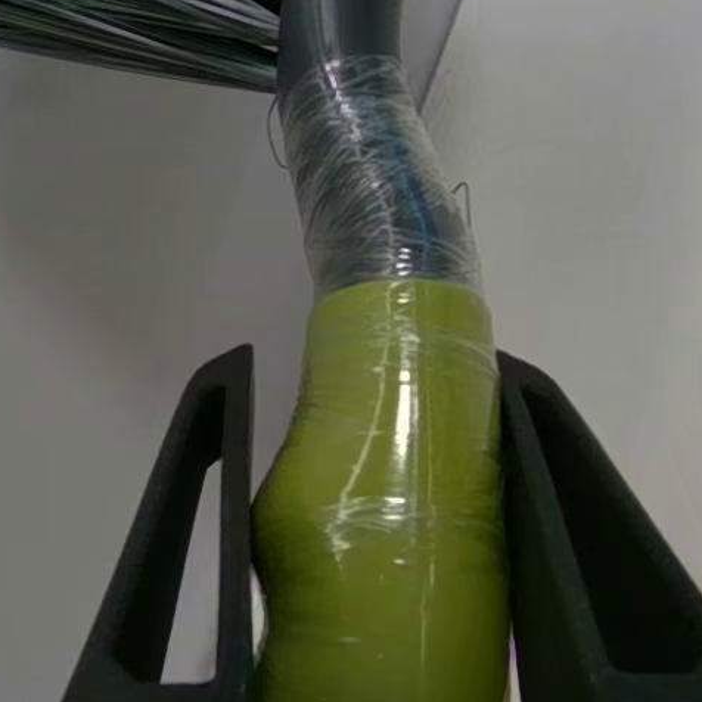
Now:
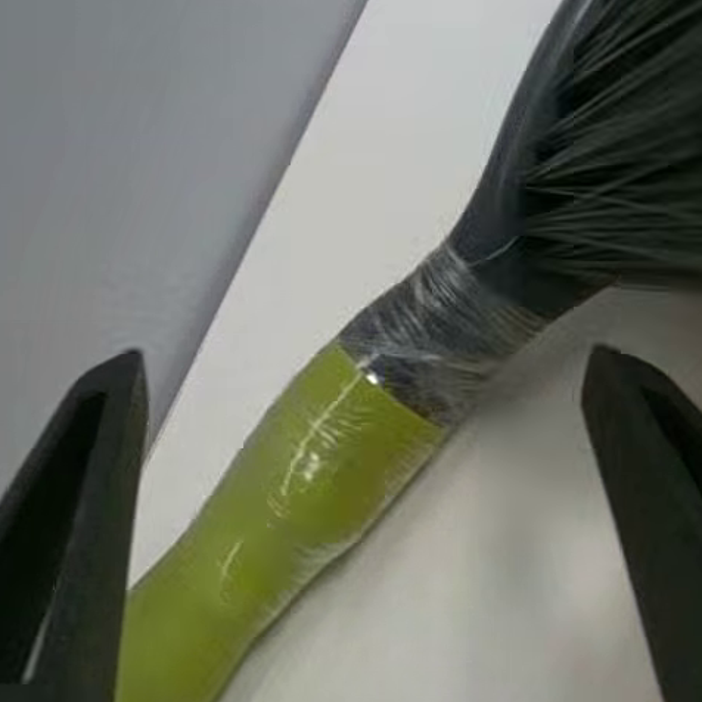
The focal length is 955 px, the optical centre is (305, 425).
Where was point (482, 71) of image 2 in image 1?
hidden
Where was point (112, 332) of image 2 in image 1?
hidden
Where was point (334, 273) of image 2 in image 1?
hidden
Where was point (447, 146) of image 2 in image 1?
hidden
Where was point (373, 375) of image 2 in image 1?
moved
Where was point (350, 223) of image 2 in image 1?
hidden
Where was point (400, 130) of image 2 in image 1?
hidden
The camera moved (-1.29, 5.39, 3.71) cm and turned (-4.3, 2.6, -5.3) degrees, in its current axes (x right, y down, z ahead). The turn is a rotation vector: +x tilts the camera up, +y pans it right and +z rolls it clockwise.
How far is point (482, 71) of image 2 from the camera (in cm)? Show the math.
In image 1: hidden, so can't triangulate
Depth by eye: about 21.6 cm
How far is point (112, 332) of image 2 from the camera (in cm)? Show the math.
In image 1: hidden, so can't triangulate
Depth by eye: about 22.0 cm
